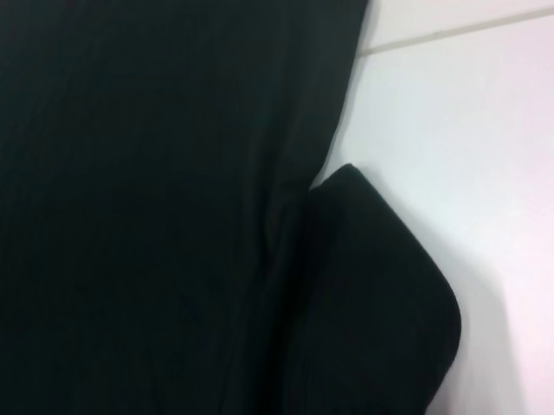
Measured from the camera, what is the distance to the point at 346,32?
336 mm

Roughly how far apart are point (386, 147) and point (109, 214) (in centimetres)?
17.7

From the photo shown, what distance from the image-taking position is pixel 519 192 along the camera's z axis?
0.242 meters

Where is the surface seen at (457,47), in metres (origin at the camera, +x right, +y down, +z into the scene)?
(0.099, -0.092, 0.299)

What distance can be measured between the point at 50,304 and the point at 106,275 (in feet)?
0.131

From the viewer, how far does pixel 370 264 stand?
0.817 feet

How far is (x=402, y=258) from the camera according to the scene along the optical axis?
245mm

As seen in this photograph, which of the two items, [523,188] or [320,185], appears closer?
[523,188]

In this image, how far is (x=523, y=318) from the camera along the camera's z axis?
21.3 cm

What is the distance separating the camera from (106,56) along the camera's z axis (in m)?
0.432

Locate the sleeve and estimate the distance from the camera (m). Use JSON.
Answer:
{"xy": [381, 295], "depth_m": 0.239}

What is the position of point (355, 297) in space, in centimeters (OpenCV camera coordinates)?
(3.4, 4.1, 24.3)

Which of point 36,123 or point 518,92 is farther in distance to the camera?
point 36,123

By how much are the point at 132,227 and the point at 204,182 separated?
0.052 metres

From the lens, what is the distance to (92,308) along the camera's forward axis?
30.1 centimetres

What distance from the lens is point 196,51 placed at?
38.8 centimetres

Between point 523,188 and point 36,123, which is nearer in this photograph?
point 523,188

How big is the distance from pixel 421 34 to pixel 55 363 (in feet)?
0.926
